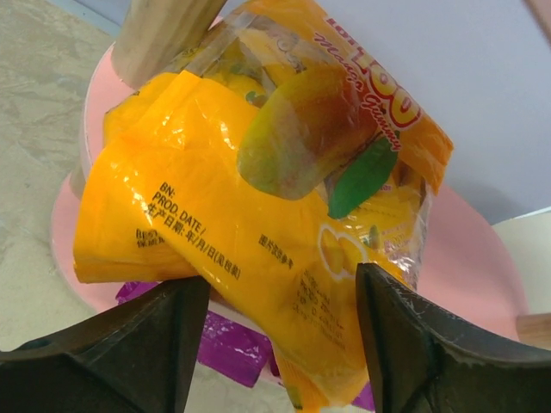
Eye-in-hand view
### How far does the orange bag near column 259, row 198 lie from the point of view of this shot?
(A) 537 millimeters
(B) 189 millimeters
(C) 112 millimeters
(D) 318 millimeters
C

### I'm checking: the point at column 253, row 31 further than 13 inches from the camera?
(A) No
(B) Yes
A

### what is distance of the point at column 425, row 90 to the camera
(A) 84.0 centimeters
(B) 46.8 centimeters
B

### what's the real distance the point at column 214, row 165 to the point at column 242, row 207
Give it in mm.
14 millimeters

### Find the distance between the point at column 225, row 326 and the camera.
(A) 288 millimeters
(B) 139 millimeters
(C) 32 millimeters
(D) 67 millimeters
A

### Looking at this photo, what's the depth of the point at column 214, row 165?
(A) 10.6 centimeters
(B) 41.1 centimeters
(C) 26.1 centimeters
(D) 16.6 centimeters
A

